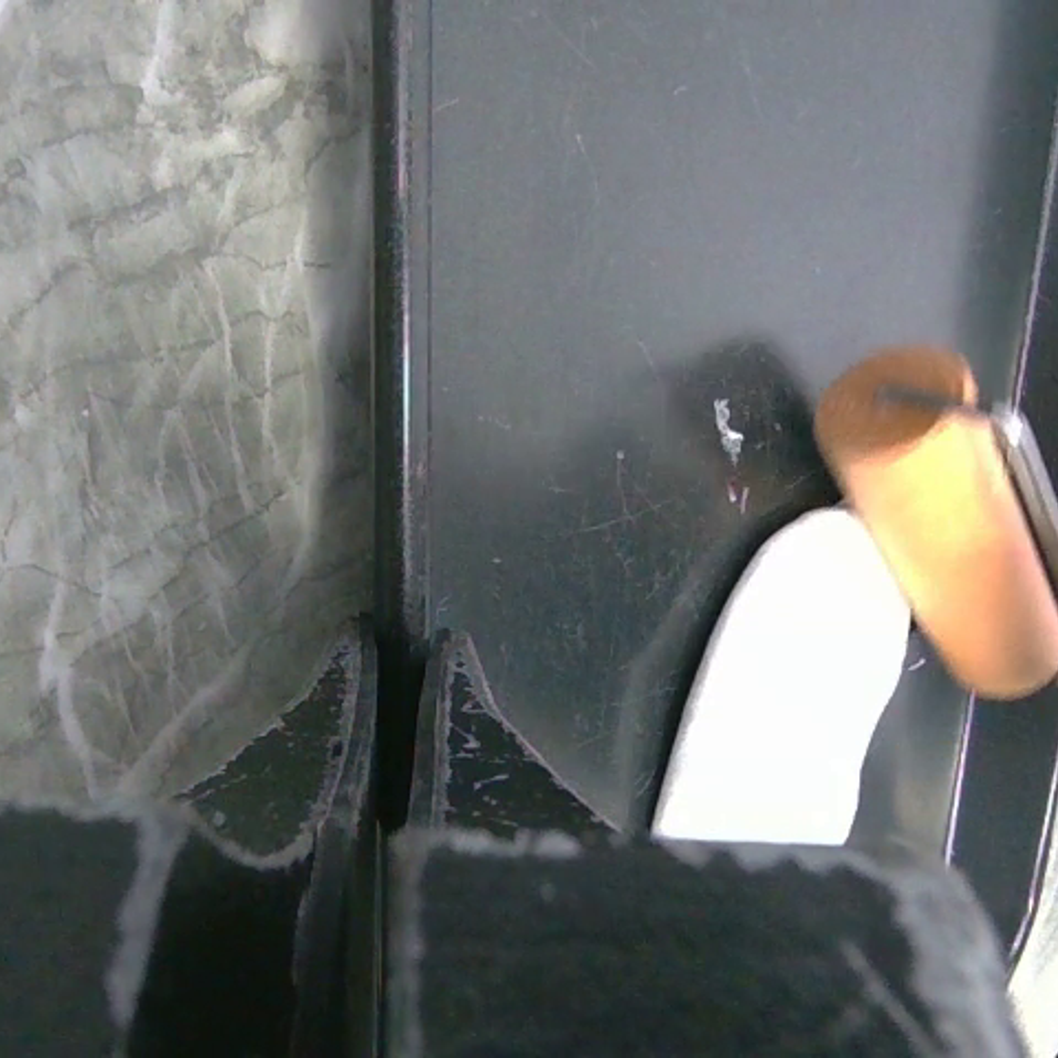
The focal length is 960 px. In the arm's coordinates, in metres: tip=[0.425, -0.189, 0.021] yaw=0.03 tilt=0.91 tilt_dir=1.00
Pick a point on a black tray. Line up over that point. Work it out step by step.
Black tray: at (721, 192)
Spot straight below the gripper: (382, 631)
Error right in the image ≈ 0.073 m
Error up in the image ≈ 0.077 m
Image right, in the arm's axes = (cos(yaw), sin(yaw)) = (cos(0.03), sin(0.03)) = (1.000, 0.030)
Image up, in the arm's axes = (-sin(yaw), cos(yaw)) = (-0.030, 1.000)
Move = error right · image right + error up · image up = 0.073 · (1.000, 0.030) + 0.077 · (-0.030, 1.000) = (0.071, 0.079) m
New position = tip + move = (0.425, -0.189) + (0.071, 0.079) = (0.496, -0.110) m
Length of the move = √(0.071² + 0.079²) = 0.106 m
Lined up already (within 0.02 m)? 0.106 ≥ 0.02, so no
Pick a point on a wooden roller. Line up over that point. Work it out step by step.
Wooden roller: at (909, 452)
Spot straight below the gripper: (382, 631)
Error right in the image ≈ 0.101 m
Error up in the image ≈ 0.028 m
Image right, in the arm's axes = (cos(yaw), sin(yaw)) = (cos(0.03), sin(0.03)) = (1.000, 0.030)
Image up, in the arm's axes = (-sin(yaw), cos(yaw)) = (-0.030, 1.000)
Move = error right · image right + error up · image up = 0.101 · (1.000, 0.030) + 0.028 · (-0.030, 1.000) = (0.100, 0.031) m
New position = tip + move = (0.425, -0.189) + (0.100, 0.031) = (0.525, -0.158) m
Length of the move = √(0.100² + 0.031²) = 0.105 m
Lined up already (within 0.02 m)? 0.105 ≥ 0.02, so no
